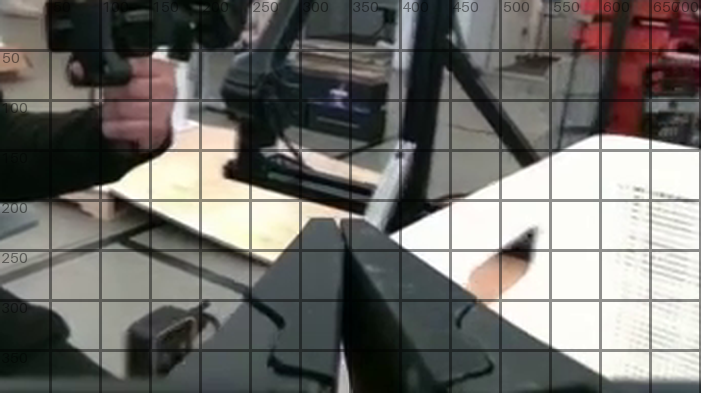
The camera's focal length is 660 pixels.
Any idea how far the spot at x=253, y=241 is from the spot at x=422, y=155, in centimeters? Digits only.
166.8
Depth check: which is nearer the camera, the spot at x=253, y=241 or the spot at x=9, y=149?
spot at x=9, y=149
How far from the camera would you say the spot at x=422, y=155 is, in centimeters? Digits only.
79.6
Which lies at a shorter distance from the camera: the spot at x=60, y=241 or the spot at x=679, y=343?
spot at x=679, y=343
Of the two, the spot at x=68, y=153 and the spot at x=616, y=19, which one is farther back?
spot at x=616, y=19
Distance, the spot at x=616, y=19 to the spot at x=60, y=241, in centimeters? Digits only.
219.3
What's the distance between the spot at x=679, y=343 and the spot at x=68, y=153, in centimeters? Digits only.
51.7
